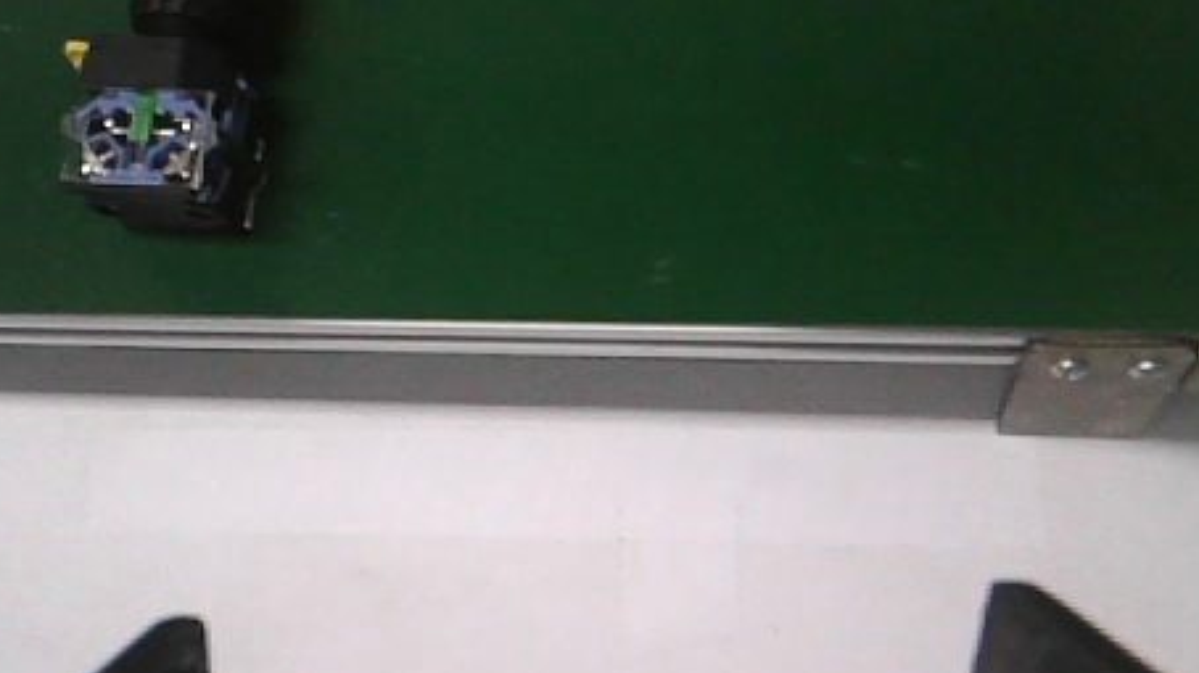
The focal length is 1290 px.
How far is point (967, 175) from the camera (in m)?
0.281
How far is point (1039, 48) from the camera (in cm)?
28.7
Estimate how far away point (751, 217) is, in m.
0.287
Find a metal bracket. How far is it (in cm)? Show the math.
Location: (1094, 386)
Edges: (1013, 383), (1180, 389)
Size in pixels = √((1180 - 1013)² + (389 - 383)²) = 167 px
Real size ≈ 3.5 cm
Depth = focal length · real size / size in pixels = 1290 · 3.5 / 167 = 27.0 cm
